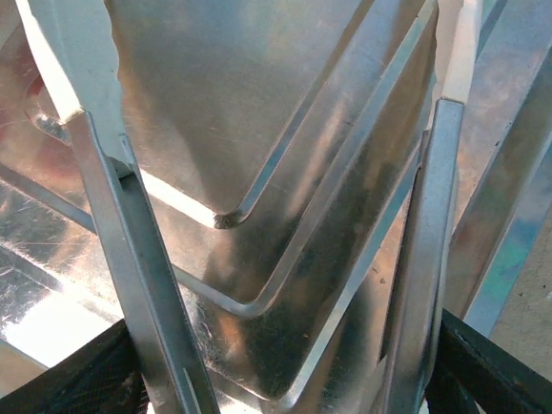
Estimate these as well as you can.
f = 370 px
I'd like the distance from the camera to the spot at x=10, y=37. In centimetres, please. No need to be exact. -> 13 cm
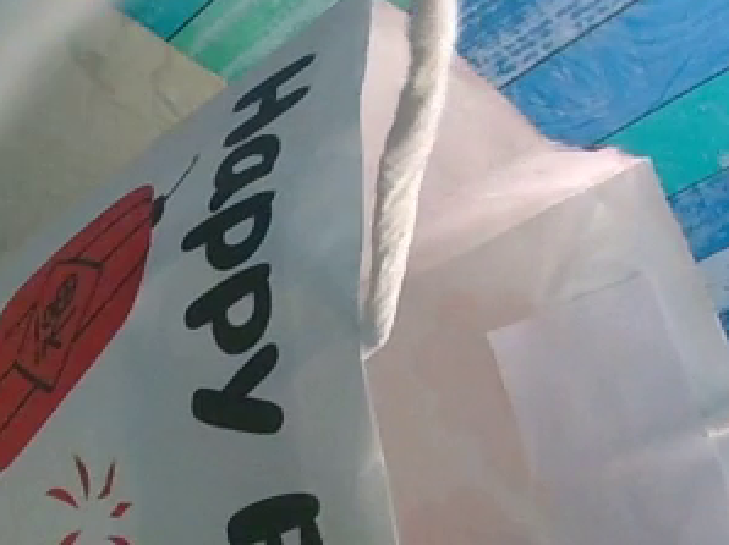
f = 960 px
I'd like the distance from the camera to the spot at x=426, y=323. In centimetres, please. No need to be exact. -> 25 cm
